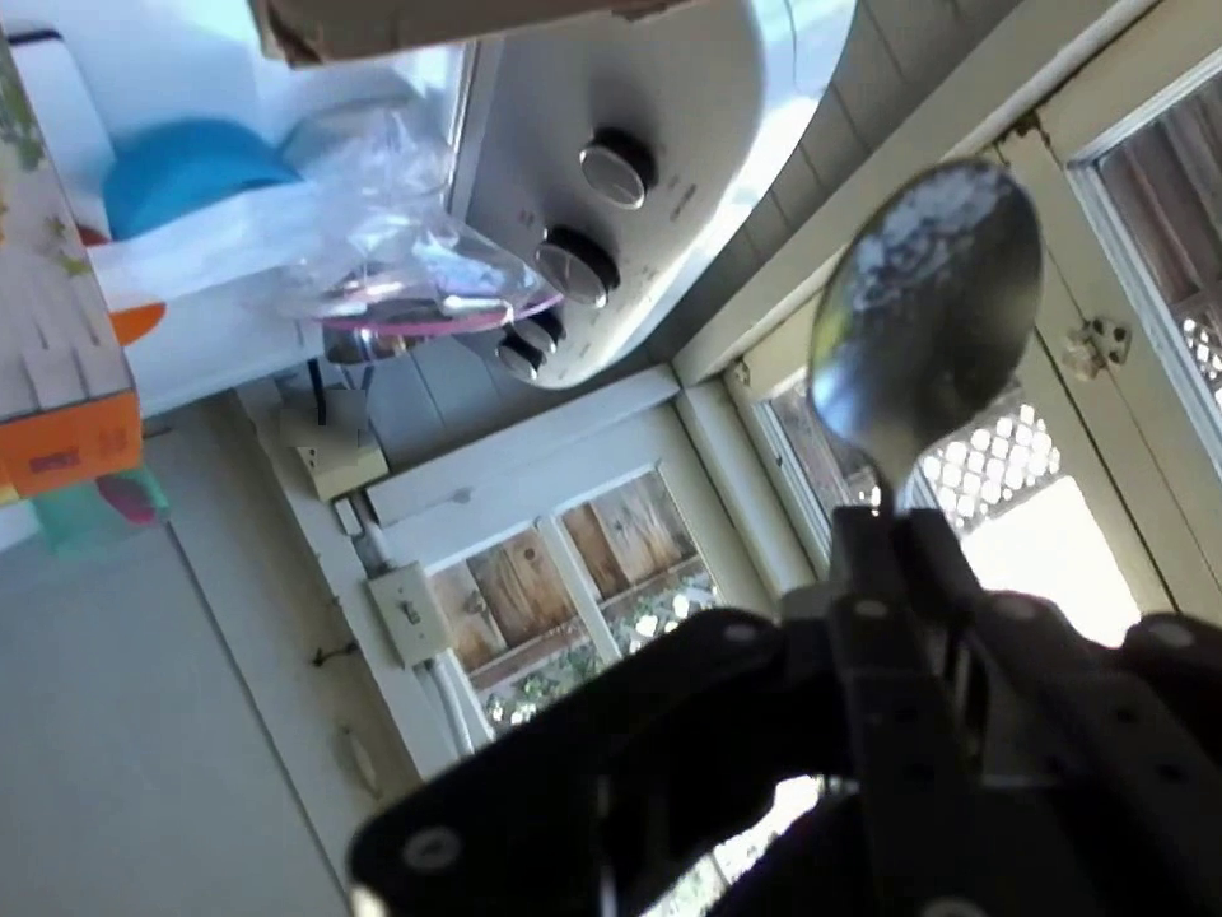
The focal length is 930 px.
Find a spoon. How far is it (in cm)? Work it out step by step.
Pixel: (928, 310)
Edge pixels: (825, 426), (1030, 203)
Apparent span = √((1030 − 825)² + (426 − 203)²) = 303 px
True span ≈ 4.7 cm
Distance from the camera = focal length × true span / apparent span = 930 × 4.7 / 303 = 14.4 cm
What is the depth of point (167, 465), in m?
1.148
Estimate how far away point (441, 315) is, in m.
0.775
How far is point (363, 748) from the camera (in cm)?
115.7
